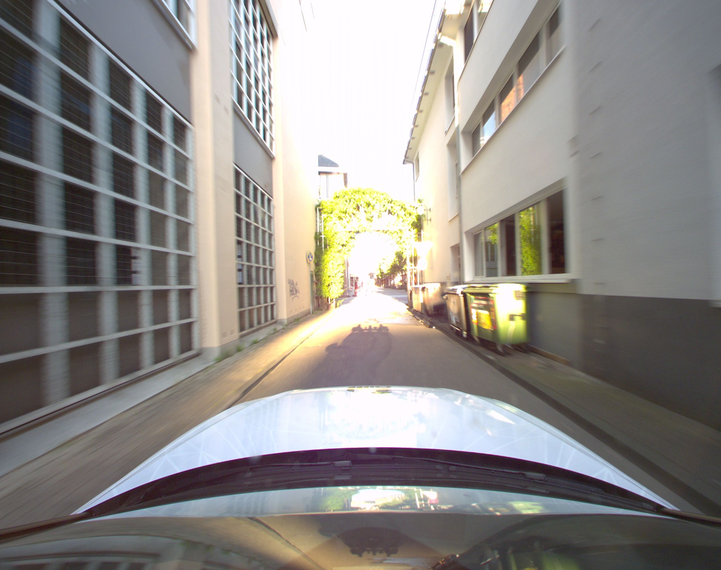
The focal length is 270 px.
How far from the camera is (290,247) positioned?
34.1 ft

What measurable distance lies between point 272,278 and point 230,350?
4363 millimetres

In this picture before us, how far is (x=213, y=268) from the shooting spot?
5243 millimetres

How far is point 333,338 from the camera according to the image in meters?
7.43

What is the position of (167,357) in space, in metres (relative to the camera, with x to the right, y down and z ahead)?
(-3.29, 1.21, 4.47)

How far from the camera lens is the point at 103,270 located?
3.38 m

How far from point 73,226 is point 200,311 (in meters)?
2.50

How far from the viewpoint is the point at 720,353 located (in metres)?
2.34

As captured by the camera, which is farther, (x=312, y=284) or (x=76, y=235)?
(x=312, y=284)

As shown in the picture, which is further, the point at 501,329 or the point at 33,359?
the point at 501,329

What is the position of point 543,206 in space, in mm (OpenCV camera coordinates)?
(3380, -1448, 5114)

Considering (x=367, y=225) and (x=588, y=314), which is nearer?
(x=588, y=314)

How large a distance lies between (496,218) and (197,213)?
270 inches

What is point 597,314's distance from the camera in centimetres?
363

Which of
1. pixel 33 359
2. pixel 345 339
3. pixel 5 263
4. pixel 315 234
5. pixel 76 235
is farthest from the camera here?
pixel 315 234

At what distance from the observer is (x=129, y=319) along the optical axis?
3797 millimetres

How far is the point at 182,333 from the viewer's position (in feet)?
15.8

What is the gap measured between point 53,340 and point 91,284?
2.30 feet

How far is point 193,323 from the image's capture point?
5173 millimetres

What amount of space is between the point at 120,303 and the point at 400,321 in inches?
346

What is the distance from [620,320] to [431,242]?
407 inches

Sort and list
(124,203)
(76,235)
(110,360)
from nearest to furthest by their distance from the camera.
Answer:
1. (76,235)
2. (110,360)
3. (124,203)

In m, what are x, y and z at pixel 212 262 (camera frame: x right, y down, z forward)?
(-2.96, -0.41, 5.22)
